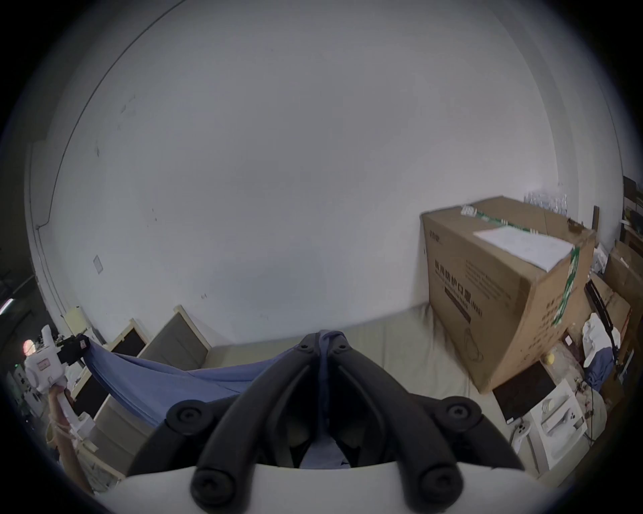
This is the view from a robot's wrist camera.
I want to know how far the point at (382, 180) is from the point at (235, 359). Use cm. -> Best guess: 124.6 cm.
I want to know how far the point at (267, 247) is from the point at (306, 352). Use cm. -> Best guess: 82.3 cm.
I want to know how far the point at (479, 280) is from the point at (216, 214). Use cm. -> Best guess: 106.6 cm.
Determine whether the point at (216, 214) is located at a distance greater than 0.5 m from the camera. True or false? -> true
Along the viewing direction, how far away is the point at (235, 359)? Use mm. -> The point at (235, 359) sits about 978 mm away.
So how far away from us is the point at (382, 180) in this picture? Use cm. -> The point at (382, 180) sits about 73.0 cm away.
